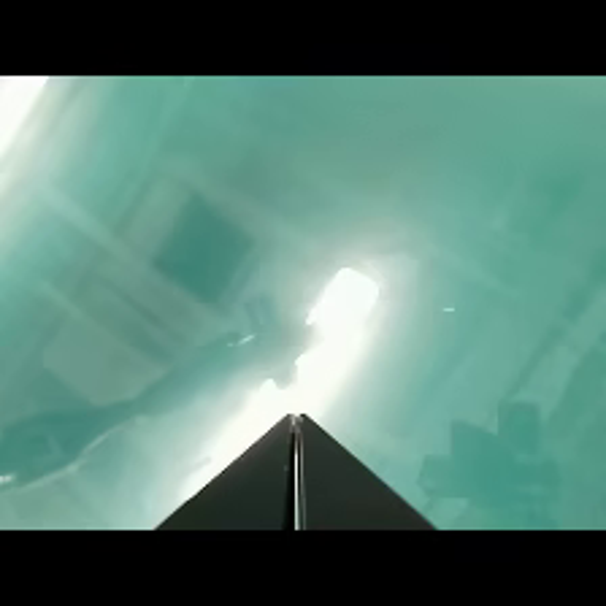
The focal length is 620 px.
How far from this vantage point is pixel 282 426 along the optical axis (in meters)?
0.158

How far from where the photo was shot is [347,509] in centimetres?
11.0

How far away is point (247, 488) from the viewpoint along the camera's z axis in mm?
120

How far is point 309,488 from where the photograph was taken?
127 mm

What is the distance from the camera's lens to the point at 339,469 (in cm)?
12.8

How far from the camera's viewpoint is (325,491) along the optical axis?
4.68 inches

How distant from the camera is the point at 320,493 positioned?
11.9 cm

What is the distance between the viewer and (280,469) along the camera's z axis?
0.432ft

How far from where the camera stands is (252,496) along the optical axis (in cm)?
11.7
